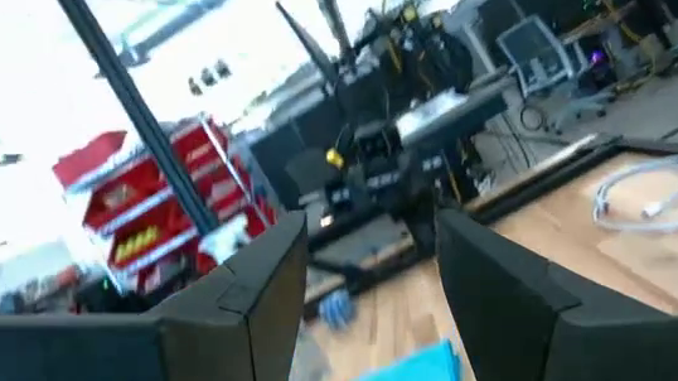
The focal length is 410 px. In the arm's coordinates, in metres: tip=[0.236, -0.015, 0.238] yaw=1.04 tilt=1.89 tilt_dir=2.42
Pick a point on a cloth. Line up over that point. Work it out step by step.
Cloth: at (408, 366)
Going straight down, the gripper lands: below the picture
Error right in the picture ≈ -0.049 m
Error up in the picture ≈ 0.358 m
Picture right, in the arm's axes = (cos(yaw), sin(yaw)) = (cos(1.04), sin(1.04)) = (0.506, 0.862)
Picture up, in the arm's axes = (-sin(yaw), cos(yaw)) = (-0.862, 0.506)
Move = error right × picture right + error up × picture up = -0.049 × (0.506, 0.862) + 0.358 × (-0.862, 0.506) = (-0.333, 0.139) m
Goal = tip + move = (0.236, -0.015) + (-0.333, 0.139) = (-0.097, 0.124) m
Length of the move = √((-0.333)² + 0.139²) = 0.361 m
Lined up before the move (within 0.02 m)? 0.361 ≥ 0.02, so no
